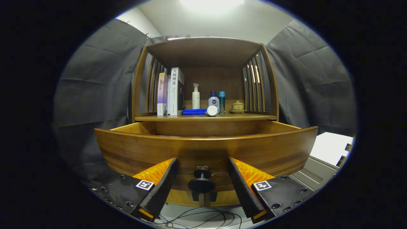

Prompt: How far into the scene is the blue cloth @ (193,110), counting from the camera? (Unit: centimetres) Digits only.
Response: 51.4

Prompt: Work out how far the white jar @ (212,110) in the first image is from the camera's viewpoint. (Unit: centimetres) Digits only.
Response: 35.9

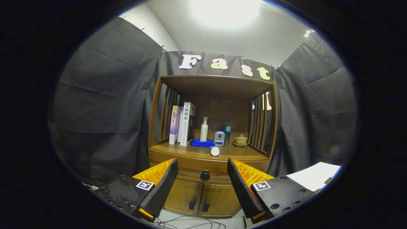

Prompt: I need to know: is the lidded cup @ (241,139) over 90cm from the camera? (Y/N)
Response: N.

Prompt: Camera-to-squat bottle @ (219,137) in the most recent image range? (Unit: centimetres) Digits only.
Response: 62.4

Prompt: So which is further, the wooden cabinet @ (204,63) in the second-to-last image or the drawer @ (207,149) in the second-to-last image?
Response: wooden cabinet

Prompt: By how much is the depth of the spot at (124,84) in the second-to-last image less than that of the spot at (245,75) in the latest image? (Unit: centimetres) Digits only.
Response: 60.3

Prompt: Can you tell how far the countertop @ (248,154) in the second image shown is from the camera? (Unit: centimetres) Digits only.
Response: 44.0

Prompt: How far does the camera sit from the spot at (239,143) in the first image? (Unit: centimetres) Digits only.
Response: 14.5

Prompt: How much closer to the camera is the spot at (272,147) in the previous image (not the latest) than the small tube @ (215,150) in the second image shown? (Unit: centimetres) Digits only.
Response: 26.2

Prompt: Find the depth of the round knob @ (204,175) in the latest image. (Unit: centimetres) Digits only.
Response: 34.2

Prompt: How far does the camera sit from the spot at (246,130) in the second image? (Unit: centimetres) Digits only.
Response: 72.9

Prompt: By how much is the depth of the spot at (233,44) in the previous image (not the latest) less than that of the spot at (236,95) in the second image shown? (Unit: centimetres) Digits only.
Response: 29.5

